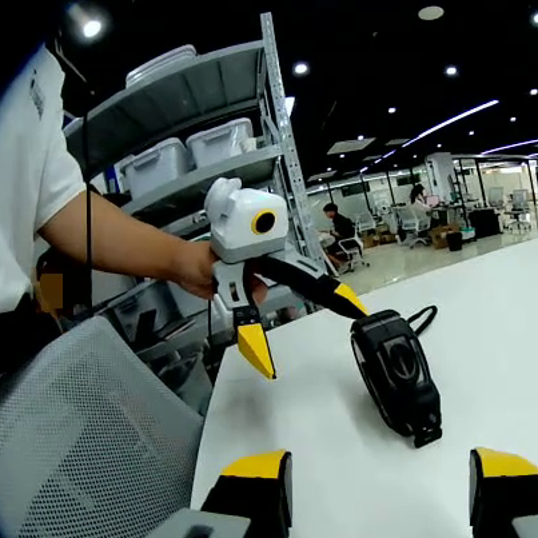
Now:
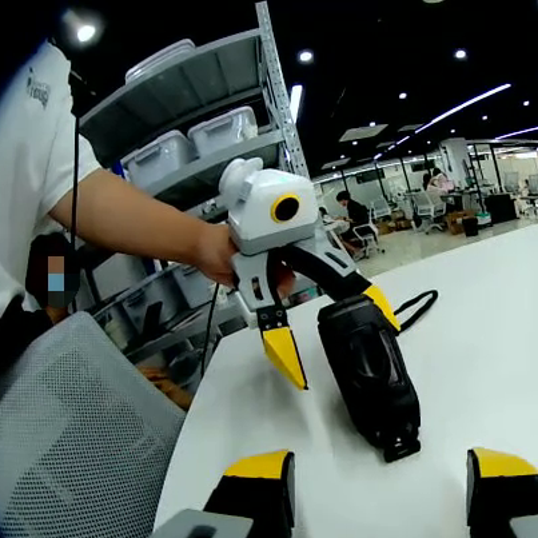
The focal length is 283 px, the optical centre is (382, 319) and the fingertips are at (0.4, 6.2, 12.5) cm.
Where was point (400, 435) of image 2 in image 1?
[426, 425]
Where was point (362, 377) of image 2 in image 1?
[397, 377]
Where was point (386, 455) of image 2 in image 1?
[416, 442]
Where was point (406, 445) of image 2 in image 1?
[433, 432]
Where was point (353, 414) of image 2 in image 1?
[384, 411]
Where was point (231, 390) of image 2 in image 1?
[246, 393]
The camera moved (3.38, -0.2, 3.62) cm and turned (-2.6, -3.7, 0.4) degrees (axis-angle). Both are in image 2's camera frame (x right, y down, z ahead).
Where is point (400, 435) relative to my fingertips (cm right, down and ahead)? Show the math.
Same point in image 1: (426, 425)
Lens distortion: small
Corrected for the turn = (426, 425) rotated by (2.6, 3.7, -0.4) degrees = (445, 411)
Parallax in x = 445 - 400 = 45 px
Pixels from centre = 445 - 382 = 63 px
Depth = (focal length × move right - pixels from centre × move ahead) / parallax = (283 × 3.38 - 63 × 3.62) / 45 = (956.54 - 228.06) / 45 = 728.48 / 45 = 16.2 cm
Right of the camera ≈ 1.1 cm
Down from the camera ≈ 7.1 cm
Offset = (right, down, depth) - fingertips = (1.1, 7.1, 16.2) - (0.4, 6.2, 12.5) = (0.7, 0.9, 3.7) cm
Between the fingers? no
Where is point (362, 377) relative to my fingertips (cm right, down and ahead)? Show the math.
Same point in image 1: (397, 377)
Lens distortion: small
Corrected for the turn = (397, 377) rotated by (2.6, 3.7, -0.4) degrees = (416, 364)
Parallax in x = 416 - 362 = 54 px
Pixels from centre = 416 - 382 = 34 px
Depth = (focal length × move right - pixels from centre × move ahead) / parallax = (283 × 3.38 - 34 × 3.62) / 54 = (956.54 - 123.08) / 54 = 833.46 / 54 = 15.4 cm
Right of the camera = (x - centre x) × depth / focal length = (362 - 382) × 15.4 / 283 = -1.1 cm
Down from the camera = (y - centre y) × depth / focal length = (377 - 319) × 15.4 / 283 = 3.2 cm
Offset = (right, down, depth) - fingertips = (-1.1, 3.2, 15.4) - (0.4, 6.2, 12.5) = (-1.5, -3.0, 2.9) cm
Between the fingers? no
